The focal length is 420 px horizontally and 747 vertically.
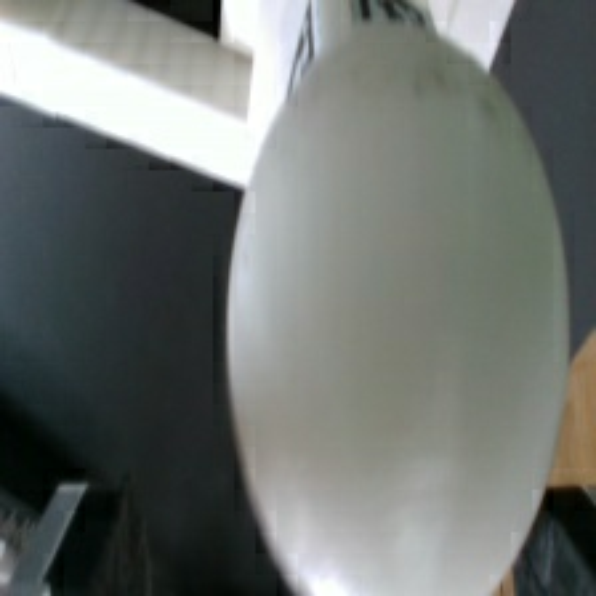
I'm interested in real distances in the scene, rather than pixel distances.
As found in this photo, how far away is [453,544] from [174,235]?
21.3cm

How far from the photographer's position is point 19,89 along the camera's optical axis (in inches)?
6.76

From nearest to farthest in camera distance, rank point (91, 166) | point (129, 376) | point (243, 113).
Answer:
1. point (243, 113)
2. point (91, 166)
3. point (129, 376)

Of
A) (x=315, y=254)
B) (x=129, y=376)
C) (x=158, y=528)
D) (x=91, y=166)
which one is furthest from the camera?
(x=158, y=528)

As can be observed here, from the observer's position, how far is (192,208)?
235 millimetres

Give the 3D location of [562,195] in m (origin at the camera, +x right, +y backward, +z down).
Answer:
(0.142, -0.231, -0.030)

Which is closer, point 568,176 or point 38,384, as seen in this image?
point 568,176

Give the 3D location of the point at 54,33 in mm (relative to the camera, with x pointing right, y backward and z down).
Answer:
(-97, -164, -57)

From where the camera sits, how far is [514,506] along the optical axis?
0.058 metres

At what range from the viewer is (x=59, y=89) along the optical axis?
17.0 cm

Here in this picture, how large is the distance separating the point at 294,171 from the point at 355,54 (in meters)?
0.014

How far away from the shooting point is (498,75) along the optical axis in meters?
0.202

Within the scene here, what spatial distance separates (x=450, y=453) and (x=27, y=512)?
0.361 meters

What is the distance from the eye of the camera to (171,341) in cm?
28.3

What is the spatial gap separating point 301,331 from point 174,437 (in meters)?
0.297

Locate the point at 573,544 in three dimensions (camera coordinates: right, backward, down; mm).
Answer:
(47, -73, 24)

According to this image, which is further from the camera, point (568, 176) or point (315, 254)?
point (568, 176)

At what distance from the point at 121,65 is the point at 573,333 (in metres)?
0.282

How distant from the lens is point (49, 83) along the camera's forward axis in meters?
0.169

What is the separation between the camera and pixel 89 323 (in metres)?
0.276

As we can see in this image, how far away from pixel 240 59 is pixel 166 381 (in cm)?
16.3

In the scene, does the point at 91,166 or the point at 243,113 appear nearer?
the point at 243,113

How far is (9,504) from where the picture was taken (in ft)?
1.030
